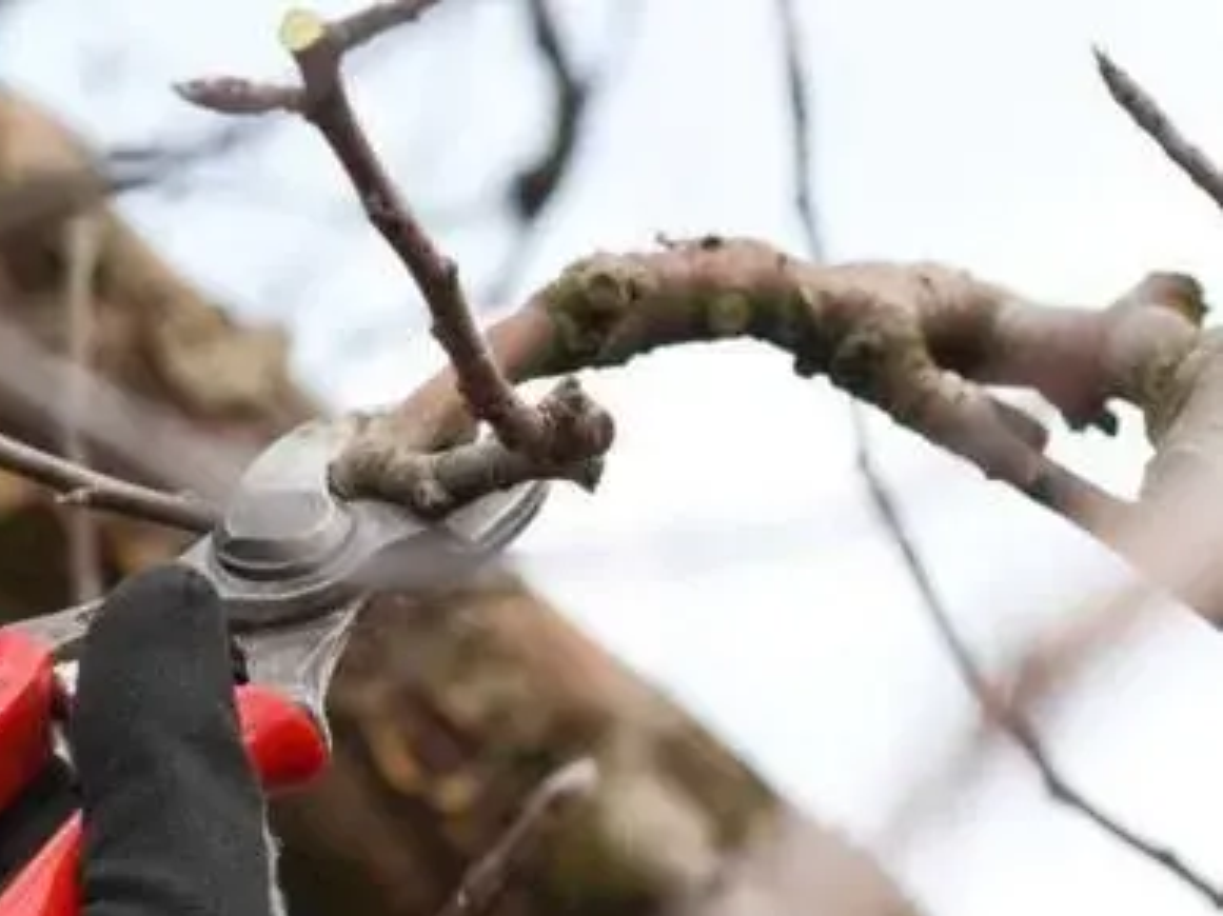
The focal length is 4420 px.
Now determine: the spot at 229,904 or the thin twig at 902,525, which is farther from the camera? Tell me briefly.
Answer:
The thin twig at 902,525.
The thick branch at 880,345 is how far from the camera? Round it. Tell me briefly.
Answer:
Maybe 92 centimetres.
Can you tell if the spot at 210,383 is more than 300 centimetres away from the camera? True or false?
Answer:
false
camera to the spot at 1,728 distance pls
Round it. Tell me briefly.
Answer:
It's about 75 centimetres away.
